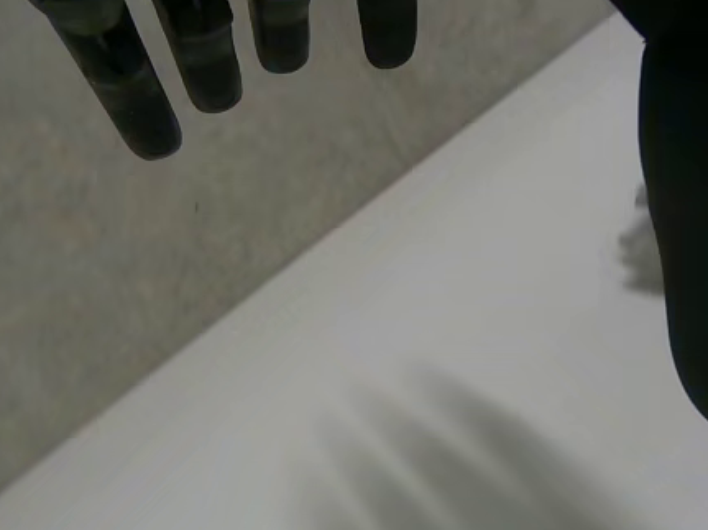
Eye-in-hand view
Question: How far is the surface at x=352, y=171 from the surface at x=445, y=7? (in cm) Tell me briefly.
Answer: About 20.0 centimeters.

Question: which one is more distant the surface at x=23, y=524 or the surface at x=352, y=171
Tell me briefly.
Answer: Farther: the surface at x=352, y=171

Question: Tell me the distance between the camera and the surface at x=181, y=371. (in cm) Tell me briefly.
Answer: It's roughly 59.9 centimeters from the lens.

